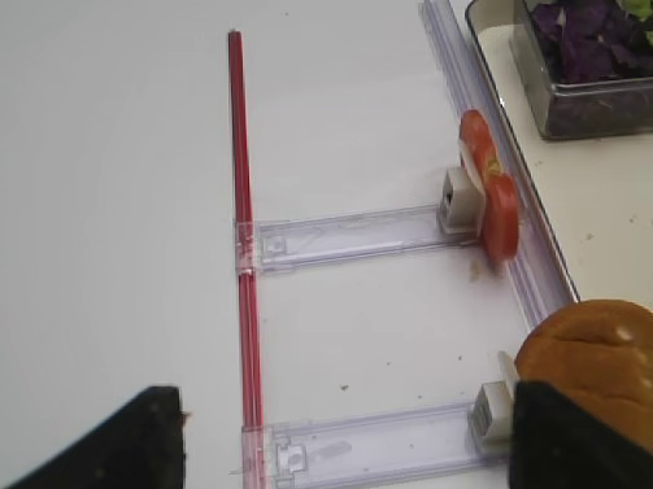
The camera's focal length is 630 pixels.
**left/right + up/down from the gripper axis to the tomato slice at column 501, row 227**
right 8.8 cm, down 3.0 cm

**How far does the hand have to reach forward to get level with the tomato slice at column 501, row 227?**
approximately 23.2 cm

